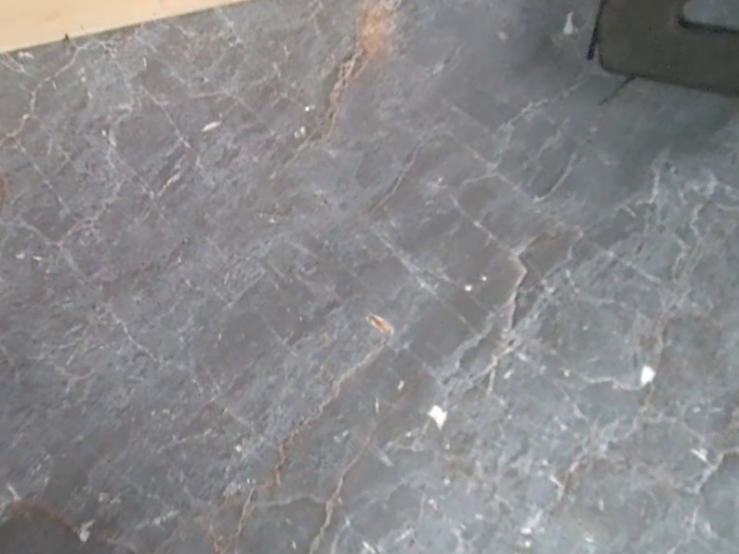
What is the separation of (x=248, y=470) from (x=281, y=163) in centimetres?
7.6

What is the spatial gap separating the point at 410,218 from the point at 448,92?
38mm

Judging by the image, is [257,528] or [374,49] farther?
[374,49]

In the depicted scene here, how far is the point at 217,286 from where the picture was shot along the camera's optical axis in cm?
15.5

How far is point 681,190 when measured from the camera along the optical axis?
0.625 ft

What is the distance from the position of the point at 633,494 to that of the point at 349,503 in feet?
0.22

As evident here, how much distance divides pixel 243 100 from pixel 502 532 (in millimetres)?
122

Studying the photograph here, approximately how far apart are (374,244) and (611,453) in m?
0.07

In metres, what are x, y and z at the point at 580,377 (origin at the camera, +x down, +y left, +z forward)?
(0.024, -0.049, 0.167)

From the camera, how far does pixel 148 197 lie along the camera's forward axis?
0.16 m

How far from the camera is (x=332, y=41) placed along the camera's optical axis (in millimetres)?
184

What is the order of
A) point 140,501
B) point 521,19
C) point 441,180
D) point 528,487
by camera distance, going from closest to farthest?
point 140,501 → point 528,487 → point 441,180 → point 521,19

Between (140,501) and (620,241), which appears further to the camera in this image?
(620,241)

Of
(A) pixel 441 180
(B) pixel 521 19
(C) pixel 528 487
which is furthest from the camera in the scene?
(B) pixel 521 19

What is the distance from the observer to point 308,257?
0.533 ft

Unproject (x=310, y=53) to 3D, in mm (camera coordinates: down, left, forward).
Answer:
(-58, 18, 182)

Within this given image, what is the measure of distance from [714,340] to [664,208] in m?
0.03

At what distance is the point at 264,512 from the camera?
0.458 feet

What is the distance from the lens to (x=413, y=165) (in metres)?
0.18

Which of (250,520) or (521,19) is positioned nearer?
(250,520)

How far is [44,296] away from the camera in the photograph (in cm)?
14.4

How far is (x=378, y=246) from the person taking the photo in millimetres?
167

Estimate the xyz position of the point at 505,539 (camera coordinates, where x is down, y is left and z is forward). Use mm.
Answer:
(57, -30, 150)
